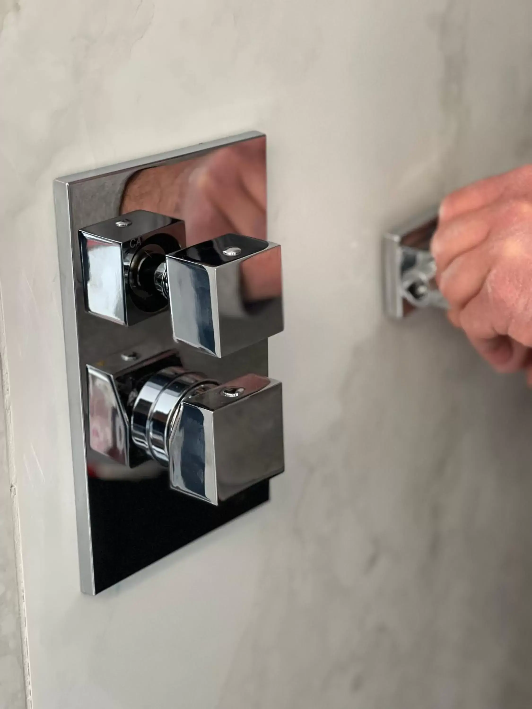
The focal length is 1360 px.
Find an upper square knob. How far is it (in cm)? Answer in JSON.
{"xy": [225, 293], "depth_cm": 58.2}
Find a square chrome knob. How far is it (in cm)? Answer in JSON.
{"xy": [228, 438], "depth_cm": 60.9}
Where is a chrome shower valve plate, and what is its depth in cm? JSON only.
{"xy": [128, 352], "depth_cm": 65.6}
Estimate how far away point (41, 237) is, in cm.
61.1
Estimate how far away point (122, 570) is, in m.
0.680
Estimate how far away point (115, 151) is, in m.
0.630
